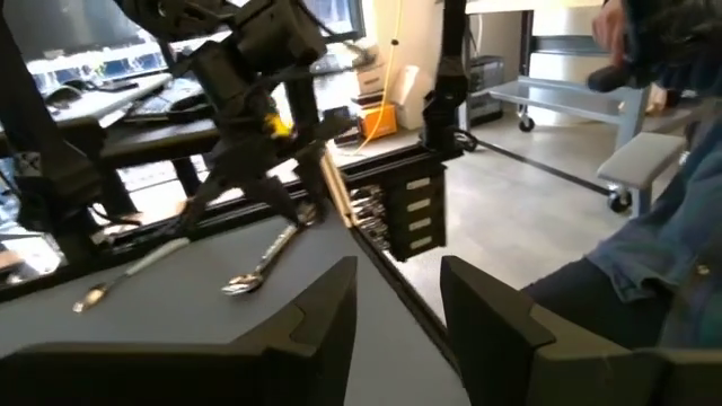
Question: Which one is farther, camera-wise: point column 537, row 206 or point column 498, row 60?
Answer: point column 498, row 60

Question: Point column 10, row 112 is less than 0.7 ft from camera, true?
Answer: no

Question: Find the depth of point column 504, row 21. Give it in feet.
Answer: 10.1 ft

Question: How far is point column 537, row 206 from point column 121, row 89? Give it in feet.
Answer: 6.4 ft

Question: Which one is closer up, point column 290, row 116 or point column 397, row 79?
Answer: point column 290, row 116

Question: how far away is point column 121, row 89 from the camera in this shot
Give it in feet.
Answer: 3.6 ft

